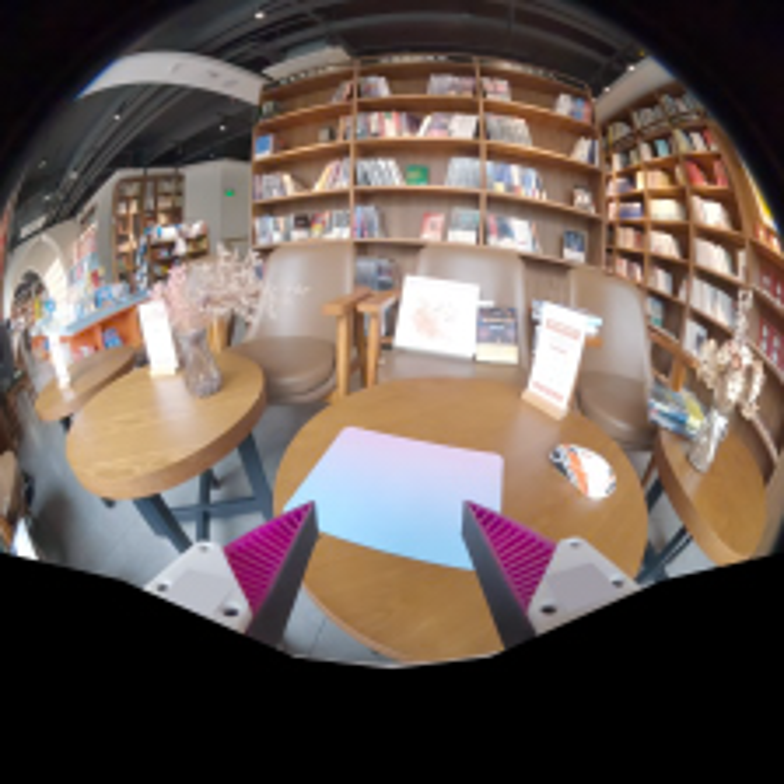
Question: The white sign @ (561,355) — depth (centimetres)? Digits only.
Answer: 52.7

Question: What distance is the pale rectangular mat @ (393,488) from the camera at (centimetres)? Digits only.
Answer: 39.5

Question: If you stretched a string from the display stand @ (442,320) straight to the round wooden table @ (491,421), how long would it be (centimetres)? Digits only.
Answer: 63.2

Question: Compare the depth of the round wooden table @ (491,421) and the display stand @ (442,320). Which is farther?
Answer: display stand

